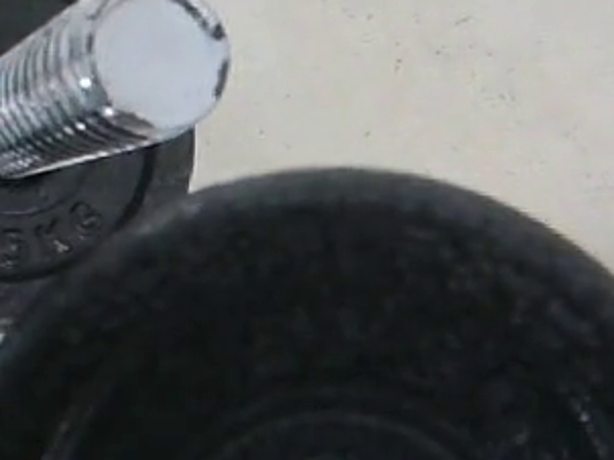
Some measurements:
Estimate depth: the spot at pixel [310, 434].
10.6 cm
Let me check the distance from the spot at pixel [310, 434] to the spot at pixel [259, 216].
2.4 cm
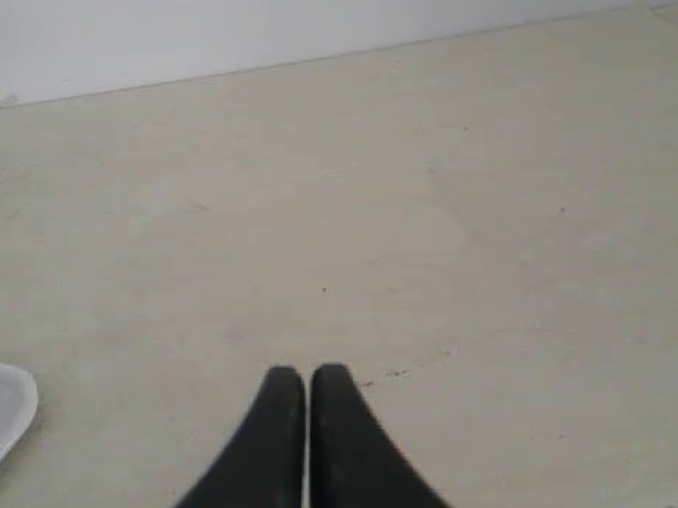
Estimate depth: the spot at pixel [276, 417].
9.7 cm
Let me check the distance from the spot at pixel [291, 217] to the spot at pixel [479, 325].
14.7 cm
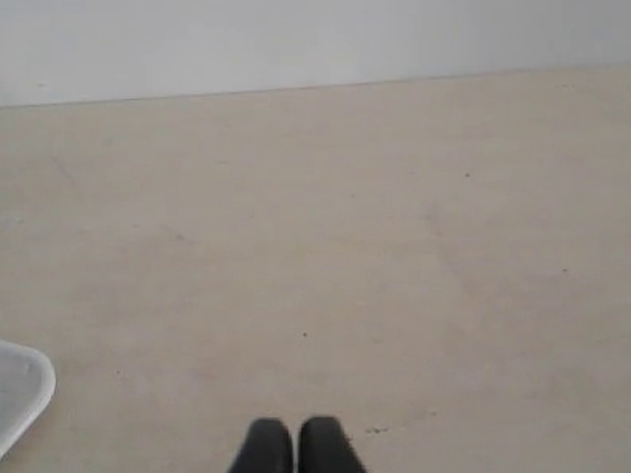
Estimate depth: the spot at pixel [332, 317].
40.9 cm
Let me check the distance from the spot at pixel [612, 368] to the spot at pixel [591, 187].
17.3 cm
